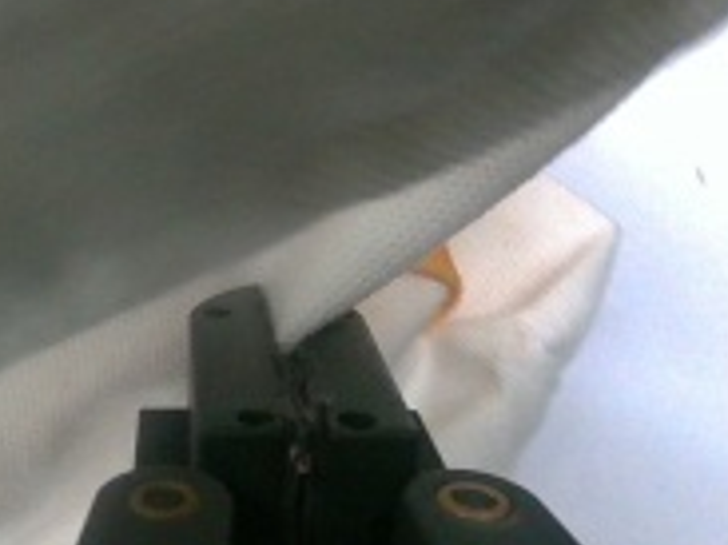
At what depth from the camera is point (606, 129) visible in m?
0.214

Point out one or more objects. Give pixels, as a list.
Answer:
- cloth (37, 208)

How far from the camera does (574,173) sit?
0.677ft

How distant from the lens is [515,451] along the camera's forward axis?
159 millimetres

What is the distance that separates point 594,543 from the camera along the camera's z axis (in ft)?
0.521

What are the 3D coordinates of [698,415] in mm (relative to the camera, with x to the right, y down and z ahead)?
(60, 27, 175)

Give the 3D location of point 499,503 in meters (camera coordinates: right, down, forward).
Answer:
(0.011, 0.019, 0.074)

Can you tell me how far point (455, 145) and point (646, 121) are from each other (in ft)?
0.382

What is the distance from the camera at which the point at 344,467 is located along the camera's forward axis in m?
0.077

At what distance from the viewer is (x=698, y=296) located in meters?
0.190

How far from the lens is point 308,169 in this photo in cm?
11.3

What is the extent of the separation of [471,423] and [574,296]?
0.036m

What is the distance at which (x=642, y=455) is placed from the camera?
169 millimetres
